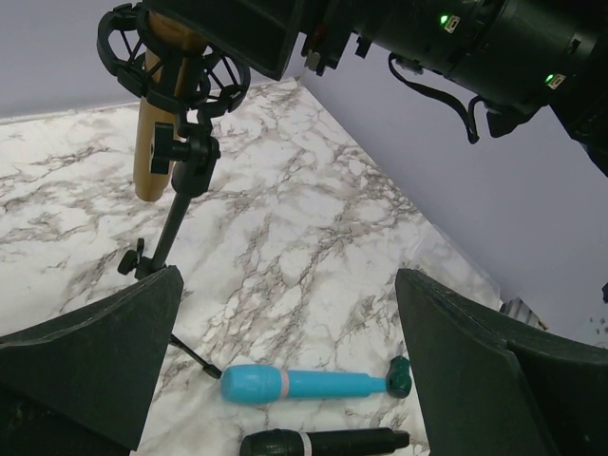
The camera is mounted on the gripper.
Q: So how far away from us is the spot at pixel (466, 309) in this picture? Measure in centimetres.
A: 9.9
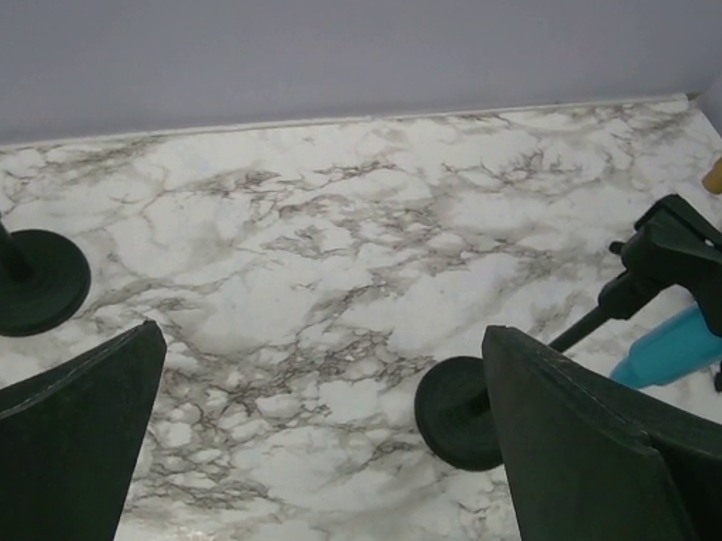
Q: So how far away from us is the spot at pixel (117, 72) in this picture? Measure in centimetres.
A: 56.4
